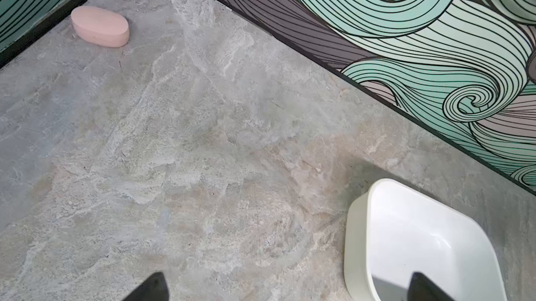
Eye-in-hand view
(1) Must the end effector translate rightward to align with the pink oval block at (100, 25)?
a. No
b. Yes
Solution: a
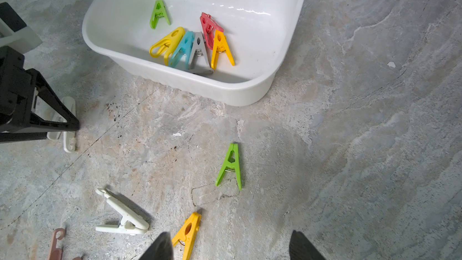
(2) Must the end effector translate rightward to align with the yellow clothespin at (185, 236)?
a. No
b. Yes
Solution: a
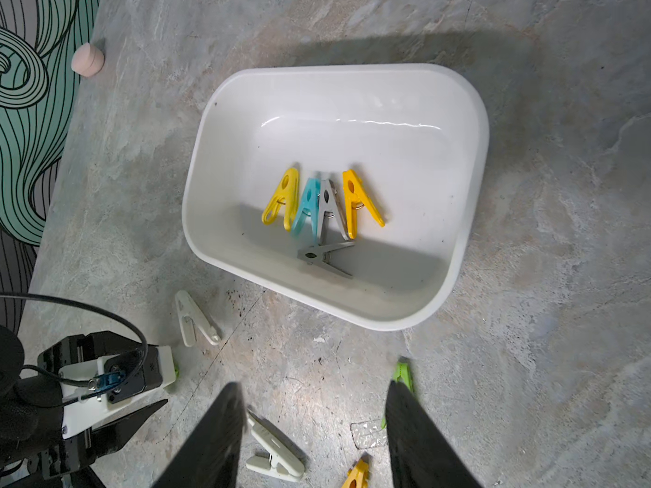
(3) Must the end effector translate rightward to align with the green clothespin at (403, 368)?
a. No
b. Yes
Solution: b
